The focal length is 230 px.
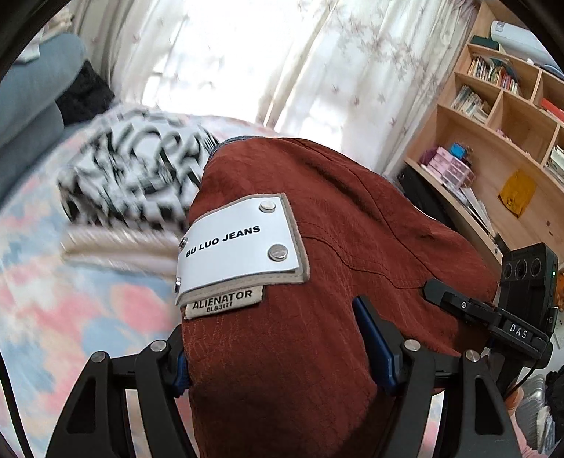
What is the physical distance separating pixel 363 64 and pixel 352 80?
12.9 cm

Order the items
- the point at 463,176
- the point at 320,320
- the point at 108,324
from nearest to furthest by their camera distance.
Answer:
1. the point at 320,320
2. the point at 108,324
3. the point at 463,176

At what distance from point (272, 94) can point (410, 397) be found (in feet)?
4.465

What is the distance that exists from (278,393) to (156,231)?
1.014ft

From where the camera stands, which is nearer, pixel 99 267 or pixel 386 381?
pixel 386 381

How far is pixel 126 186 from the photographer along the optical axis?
292 mm

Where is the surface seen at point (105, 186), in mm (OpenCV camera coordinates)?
(-280, -73, 275)

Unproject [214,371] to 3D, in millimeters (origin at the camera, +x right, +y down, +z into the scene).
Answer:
(-23, 49, 64)

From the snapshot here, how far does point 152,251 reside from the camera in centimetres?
30.9

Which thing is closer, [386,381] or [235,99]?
[386,381]

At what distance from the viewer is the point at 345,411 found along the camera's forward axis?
0.060 m

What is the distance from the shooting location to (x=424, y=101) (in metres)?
1.097

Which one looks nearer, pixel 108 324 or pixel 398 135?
pixel 108 324

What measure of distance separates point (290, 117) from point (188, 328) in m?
1.384

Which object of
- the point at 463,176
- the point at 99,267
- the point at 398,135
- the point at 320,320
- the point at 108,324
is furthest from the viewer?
the point at 398,135

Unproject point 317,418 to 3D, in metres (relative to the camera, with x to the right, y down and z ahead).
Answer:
(0.013, 0.065, 0.057)

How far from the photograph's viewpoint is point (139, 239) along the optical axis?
0.296 meters

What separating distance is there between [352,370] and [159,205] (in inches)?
12.52

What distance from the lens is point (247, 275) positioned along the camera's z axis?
85mm

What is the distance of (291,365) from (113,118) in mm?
555

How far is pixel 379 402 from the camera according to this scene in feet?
0.206

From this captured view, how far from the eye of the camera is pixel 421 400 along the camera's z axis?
41 millimetres

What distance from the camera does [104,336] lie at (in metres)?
0.234
